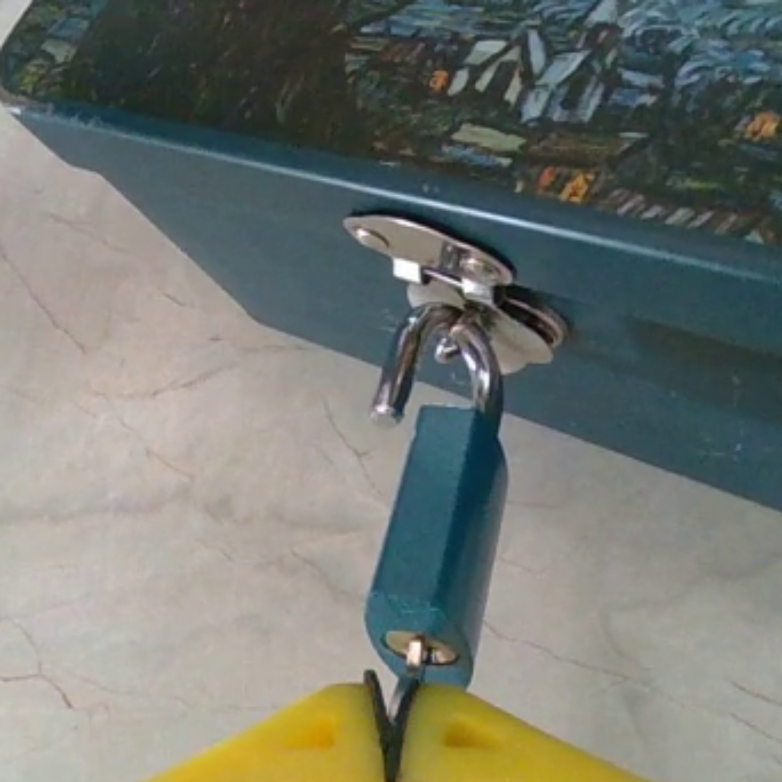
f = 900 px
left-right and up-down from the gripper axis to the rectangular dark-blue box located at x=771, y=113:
3.5 centimetres right and 6.0 centimetres up
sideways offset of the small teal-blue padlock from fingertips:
0.5 centimetres right
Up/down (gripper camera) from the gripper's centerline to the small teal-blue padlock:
up
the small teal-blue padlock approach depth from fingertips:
0.9 centimetres
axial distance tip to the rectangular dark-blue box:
1.8 centimetres
